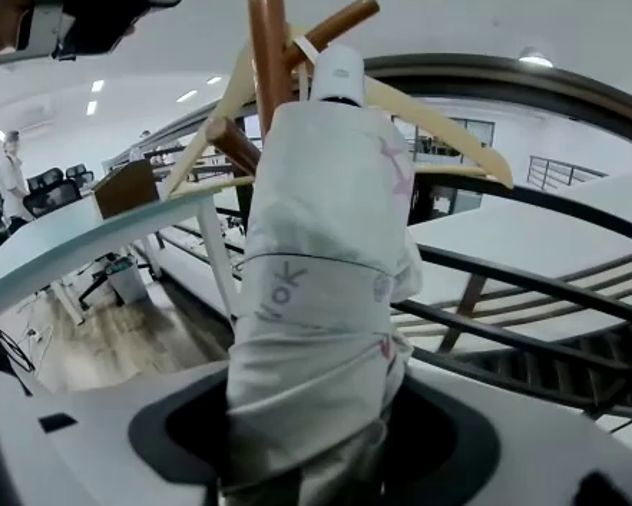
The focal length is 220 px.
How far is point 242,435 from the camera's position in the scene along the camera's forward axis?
0.217 feet

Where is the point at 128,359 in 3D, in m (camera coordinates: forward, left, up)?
(0.869, 1.012, -0.575)

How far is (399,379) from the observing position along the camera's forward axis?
7.8cm

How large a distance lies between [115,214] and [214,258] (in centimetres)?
33.2

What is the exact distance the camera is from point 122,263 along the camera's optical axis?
1189mm

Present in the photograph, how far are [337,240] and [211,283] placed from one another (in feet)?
4.666

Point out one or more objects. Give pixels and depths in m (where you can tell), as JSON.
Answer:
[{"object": "umbrella", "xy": [320, 275], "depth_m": 0.072}, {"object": "white strap", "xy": [301, 45]}, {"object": "peg", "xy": [341, 20]}, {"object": "wooden hanger", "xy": [449, 126]}]

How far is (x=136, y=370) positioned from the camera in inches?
32.27

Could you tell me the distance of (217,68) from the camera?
2.816 metres

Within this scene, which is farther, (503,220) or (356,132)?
(503,220)

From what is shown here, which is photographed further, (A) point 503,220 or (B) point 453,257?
(A) point 503,220

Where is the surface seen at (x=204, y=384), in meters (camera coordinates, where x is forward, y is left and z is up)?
(0.070, 0.043, -0.051)

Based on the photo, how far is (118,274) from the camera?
1.130 meters

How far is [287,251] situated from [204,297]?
132.7 cm

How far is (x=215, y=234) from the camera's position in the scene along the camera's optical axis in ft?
2.177

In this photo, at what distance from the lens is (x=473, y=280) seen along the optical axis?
5.850 feet

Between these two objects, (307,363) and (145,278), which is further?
(145,278)

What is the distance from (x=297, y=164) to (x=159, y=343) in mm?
1363
